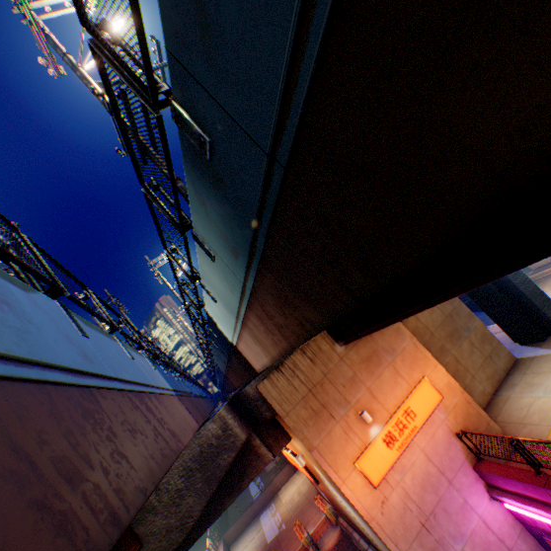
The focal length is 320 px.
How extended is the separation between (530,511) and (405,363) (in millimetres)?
5873

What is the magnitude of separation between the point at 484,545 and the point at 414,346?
7.25 metres

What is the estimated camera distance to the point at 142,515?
10.2m

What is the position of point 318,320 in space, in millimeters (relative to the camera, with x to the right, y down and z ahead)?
(495, 513, 3569)

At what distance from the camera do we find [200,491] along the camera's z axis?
1064 cm

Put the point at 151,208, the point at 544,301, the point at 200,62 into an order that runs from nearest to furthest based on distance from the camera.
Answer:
1. the point at 200,62
2. the point at 151,208
3. the point at 544,301

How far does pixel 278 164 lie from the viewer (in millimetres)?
2341

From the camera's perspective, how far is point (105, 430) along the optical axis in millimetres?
2703

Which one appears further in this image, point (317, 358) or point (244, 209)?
point (317, 358)

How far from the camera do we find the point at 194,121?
2.93 metres

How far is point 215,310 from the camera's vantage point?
8567 mm

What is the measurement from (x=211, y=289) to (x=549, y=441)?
10397mm

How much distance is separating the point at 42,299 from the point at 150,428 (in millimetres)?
1986

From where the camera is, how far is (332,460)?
11226 mm

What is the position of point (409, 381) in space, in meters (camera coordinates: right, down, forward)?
(5.52, 4.37, 12.70)

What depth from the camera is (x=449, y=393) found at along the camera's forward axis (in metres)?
12.8

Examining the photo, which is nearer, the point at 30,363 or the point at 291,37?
the point at 291,37

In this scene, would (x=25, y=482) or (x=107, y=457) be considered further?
(x=107, y=457)

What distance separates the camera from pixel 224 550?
23.7 m

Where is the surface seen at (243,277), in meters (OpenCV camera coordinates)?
(-0.47, 0.04, 4.72)

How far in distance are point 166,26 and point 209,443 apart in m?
11.8

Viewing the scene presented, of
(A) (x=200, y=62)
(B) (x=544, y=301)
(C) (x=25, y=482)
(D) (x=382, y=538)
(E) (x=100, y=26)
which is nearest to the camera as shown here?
(C) (x=25, y=482)

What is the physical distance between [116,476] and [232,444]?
33.2 feet
